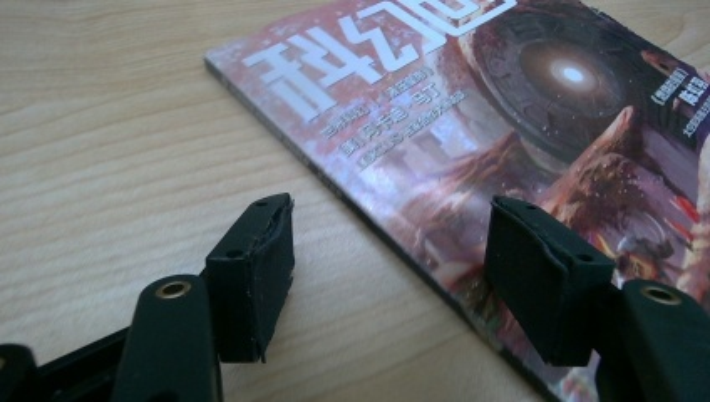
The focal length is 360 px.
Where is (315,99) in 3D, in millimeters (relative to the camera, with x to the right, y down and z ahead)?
(-15, -38, 135)

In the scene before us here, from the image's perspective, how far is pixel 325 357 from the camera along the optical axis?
9.6 cm

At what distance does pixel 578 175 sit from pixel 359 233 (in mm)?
85

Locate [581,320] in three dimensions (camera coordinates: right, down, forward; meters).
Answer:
(0.041, 0.021, 0.065)

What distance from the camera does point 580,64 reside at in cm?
16.9

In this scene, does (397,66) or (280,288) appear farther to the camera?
(397,66)

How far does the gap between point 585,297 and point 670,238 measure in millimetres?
92

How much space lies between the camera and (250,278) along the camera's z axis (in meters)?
0.067

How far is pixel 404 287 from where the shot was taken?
10.9cm

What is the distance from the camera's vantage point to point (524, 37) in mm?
175

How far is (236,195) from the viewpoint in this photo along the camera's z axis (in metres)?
0.118

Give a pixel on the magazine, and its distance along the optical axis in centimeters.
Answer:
[503, 143], 13.8 centimeters

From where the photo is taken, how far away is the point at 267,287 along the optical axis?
0.074 metres

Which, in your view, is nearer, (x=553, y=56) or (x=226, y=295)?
(x=226, y=295)

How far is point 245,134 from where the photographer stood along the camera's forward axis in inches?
5.15

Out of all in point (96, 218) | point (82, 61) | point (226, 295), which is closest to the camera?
point (226, 295)

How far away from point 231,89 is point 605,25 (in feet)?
0.616

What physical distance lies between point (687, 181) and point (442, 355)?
4.78 inches
